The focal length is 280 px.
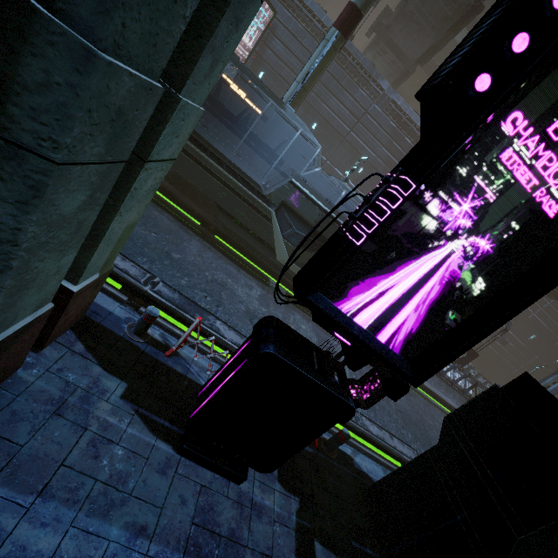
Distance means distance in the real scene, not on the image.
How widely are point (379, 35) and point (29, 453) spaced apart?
34991 mm

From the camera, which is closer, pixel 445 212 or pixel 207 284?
pixel 445 212

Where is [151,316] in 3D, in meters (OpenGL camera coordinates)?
(-2.15, -0.62, -4.70)

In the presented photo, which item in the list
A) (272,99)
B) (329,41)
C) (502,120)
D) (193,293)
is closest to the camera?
(502,120)

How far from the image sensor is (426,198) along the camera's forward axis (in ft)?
8.50

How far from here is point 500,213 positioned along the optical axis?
2.62 meters

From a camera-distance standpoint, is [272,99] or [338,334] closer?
[338,334]

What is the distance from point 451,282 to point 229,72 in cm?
2823

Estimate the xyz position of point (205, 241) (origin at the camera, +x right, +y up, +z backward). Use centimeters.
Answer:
(-325, 164, -1232)

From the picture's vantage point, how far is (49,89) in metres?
1.41

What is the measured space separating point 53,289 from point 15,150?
166cm

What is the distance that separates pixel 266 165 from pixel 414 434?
80.0 feet

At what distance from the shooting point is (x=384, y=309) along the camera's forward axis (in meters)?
3.08

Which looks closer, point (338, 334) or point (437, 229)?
point (437, 229)

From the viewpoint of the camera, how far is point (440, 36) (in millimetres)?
23234

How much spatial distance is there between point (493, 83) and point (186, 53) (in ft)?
8.13

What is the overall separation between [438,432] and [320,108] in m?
25.7

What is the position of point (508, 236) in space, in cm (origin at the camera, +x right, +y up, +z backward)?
(223, 41, -271)

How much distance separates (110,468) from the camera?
3268 millimetres

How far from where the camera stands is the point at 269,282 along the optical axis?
13594mm

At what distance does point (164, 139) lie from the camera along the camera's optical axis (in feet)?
8.86

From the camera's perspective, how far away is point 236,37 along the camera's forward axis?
2723mm

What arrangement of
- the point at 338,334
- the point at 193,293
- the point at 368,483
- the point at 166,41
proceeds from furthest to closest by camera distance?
the point at 193,293 > the point at 368,483 > the point at 338,334 > the point at 166,41
